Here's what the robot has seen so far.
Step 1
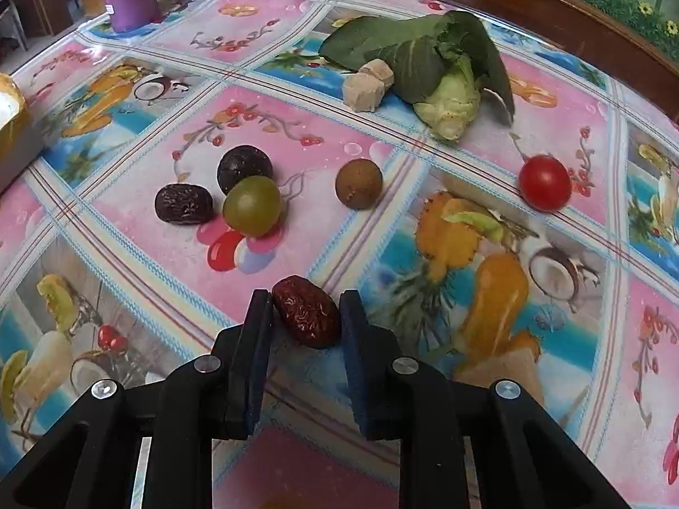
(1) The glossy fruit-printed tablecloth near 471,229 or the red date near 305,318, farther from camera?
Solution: glossy fruit-printed tablecloth
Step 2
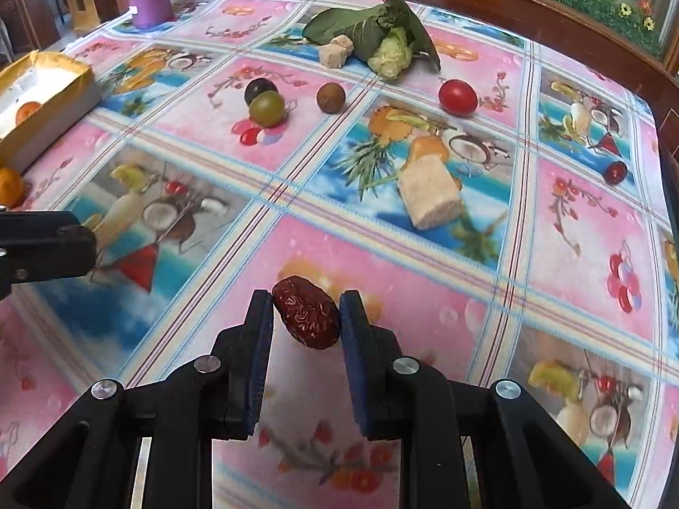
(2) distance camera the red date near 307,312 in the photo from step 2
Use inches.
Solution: 4.5
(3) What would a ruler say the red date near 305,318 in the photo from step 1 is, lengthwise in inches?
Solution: 1.2
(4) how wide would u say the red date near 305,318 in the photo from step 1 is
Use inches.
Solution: 0.8
